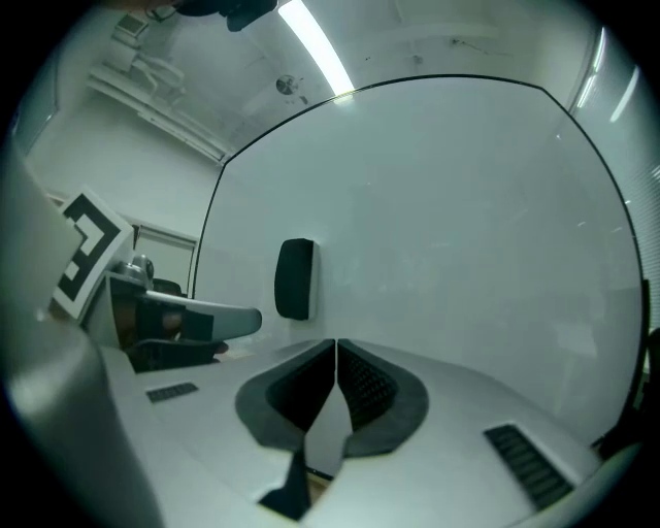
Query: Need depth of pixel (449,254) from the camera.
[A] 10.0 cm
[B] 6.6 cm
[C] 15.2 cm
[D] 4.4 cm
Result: C
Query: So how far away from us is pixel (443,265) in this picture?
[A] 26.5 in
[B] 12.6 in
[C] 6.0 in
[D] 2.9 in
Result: C
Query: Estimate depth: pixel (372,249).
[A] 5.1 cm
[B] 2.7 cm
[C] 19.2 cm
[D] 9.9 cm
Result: C
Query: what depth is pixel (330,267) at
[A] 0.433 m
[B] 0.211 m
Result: B
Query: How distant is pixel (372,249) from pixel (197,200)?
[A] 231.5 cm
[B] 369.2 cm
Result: A
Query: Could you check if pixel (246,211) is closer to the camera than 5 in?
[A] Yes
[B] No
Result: B
